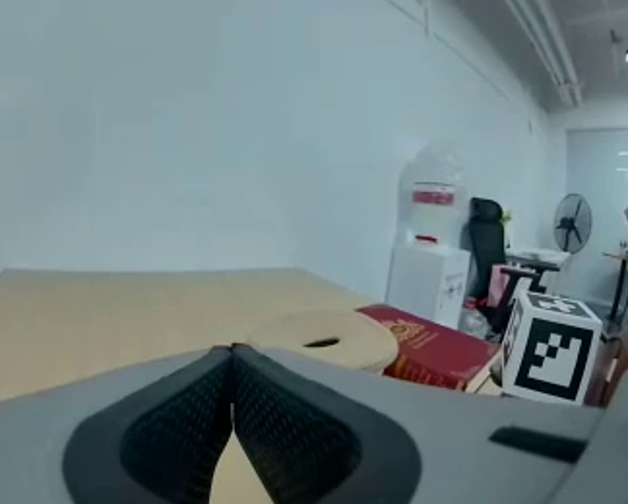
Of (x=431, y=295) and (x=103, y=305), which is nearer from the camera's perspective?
(x=103, y=305)

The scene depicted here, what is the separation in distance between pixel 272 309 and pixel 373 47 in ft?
4.16

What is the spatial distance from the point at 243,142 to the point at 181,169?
0.769 feet

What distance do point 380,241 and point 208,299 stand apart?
975 millimetres

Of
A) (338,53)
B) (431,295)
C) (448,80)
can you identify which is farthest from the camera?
(448,80)

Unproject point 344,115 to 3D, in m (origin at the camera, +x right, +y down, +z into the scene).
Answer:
(0.146, -0.557, 1.161)

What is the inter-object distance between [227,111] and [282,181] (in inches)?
12.37

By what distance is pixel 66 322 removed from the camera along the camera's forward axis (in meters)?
0.40

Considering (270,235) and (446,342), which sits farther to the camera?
(270,235)

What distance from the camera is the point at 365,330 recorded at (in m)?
0.45

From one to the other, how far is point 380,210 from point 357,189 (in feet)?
0.64

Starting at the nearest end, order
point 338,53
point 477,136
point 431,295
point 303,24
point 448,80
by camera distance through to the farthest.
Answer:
point 303,24, point 338,53, point 431,295, point 448,80, point 477,136

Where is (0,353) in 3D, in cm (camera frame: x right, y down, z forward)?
(-42.5, 17.5, 26.3)

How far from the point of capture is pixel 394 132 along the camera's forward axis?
1391mm

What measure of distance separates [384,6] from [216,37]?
1.03 metres

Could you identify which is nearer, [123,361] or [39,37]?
[123,361]

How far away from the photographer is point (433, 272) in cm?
137.6

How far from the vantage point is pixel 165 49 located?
0.66m

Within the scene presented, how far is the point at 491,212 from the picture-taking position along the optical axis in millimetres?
2025

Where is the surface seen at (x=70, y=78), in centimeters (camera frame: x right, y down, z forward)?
(-63.2, -46.4, 51.2)

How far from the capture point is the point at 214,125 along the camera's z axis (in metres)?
0.82

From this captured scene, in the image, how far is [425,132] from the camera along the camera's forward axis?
5.139 ft

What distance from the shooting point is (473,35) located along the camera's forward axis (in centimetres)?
193.7
